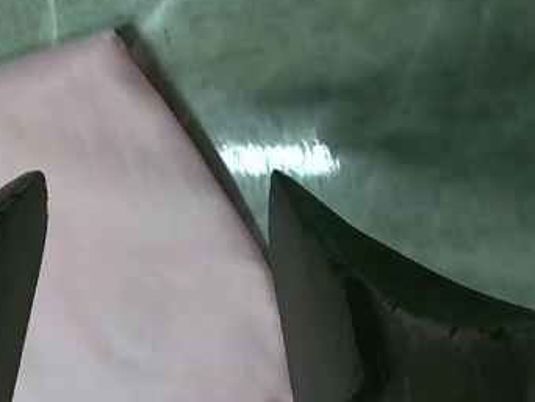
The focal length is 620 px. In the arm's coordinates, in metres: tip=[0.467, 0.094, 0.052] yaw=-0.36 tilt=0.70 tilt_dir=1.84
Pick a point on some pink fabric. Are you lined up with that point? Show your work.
Pink fabric: pixel (155, 360)
Spot straight below the gripper: (214, 138)
Error right in the picture ≈ -0.022 m
Error up in the picture ≈ -0.089 m
Picture right, in the arm's axes = (cos(yaw), sin(yaw)) = (cos(-0.36), sin(-0.36)) = (0.936, -0.352)
Picture up, in the arm's axes = (-sin(yaw), cos(yaw)) = (0.352, 0.936)
Move = error right * picture right + error up * picture up = -0.022 * (0.936, -0.352) + (-0.089) * (0.352, 0.936) = (-0.052, -0.076) m
Goal = tip + move = (0.467, 0.094) + (-0.052, -0.076) = (0.415, 0.018) m
Length of the move = sqrt((-0.052)^2 + (-0.076)^2) = 0.092 m
Lined up (within 0.02 m)? 0.092 >= 0.02, so no
